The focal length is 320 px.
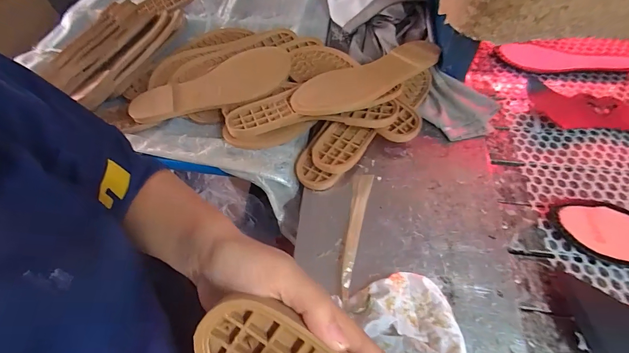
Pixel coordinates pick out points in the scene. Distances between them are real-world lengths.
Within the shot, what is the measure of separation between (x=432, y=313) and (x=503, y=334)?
72 millimetres

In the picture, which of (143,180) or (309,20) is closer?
(143,180)

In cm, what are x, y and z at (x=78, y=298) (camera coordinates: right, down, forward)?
(-14.5, 7.5, 19.6)

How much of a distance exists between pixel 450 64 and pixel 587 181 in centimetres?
24.3

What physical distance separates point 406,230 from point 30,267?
32.9 cm

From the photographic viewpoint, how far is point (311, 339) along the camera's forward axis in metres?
0.17

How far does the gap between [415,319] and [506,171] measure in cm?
26.0

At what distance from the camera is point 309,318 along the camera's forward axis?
17.3 centimetres

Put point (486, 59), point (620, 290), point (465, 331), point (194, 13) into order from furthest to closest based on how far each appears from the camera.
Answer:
point (194, 13) → point (486, 59) → point (620, 290) → point (465, 331)

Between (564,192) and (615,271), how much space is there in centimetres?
10.5

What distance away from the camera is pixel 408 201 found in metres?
0.39

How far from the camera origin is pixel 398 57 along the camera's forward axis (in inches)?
17.95

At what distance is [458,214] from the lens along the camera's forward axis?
381 mm

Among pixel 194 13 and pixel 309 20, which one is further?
pixel 194 13

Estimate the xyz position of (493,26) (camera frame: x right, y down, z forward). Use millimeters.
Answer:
(211, -178, 376)

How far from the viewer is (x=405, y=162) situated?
0.42 m

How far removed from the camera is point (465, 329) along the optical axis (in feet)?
1.04

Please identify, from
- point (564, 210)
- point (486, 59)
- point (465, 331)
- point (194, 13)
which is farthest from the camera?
point (194, 13)

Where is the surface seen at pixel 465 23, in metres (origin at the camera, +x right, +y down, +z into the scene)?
(0.185, -0.188, 0.390)

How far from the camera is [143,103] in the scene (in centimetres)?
44.7

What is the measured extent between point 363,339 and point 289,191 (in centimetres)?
24.4

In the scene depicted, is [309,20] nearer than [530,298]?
No

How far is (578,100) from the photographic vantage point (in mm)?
497
